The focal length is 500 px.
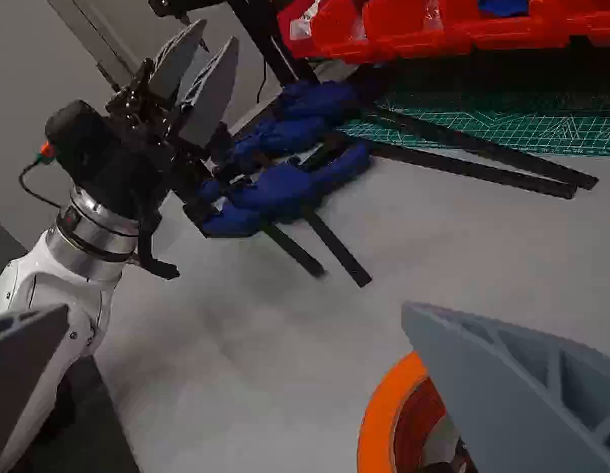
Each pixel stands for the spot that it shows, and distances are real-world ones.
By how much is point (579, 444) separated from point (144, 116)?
14.98 inches

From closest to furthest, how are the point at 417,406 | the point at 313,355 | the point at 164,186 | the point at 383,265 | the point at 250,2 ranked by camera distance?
the point at 417,406, the point at 164,186, the point at 313,355, the point at 383,265, the point at 250,2

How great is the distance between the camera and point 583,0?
0.34 metres

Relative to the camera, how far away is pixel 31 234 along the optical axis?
2.13 meters

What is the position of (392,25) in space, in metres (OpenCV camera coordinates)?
(0.096, -0.220, 0.506)

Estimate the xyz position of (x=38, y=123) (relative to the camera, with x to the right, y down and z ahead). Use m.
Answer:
(-1.194, -0.497, 2.031)

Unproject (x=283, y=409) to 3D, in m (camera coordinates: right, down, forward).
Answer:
(-0.015, 0.134, 0.390)

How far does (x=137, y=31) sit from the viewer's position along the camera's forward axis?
1875mm

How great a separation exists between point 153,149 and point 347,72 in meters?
0.52

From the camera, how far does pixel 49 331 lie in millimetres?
94

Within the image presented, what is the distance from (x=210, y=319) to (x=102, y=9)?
6.394 feet

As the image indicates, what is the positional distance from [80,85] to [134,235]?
2.02 meters

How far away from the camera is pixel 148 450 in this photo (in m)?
0.43

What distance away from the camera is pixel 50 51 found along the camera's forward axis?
6.512 ft

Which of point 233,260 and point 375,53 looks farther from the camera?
point 233,260

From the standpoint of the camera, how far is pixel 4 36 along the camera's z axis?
6.118 feet

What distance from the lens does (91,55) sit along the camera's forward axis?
208.3 cm

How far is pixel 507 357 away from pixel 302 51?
0.64 meters

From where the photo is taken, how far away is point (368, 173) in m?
0.56

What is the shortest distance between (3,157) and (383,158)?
201.9 centimetres

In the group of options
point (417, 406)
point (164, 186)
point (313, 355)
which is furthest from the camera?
point (313, 355)

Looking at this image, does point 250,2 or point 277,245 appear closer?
point 277,245

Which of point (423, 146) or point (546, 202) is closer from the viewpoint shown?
point (546, 202)
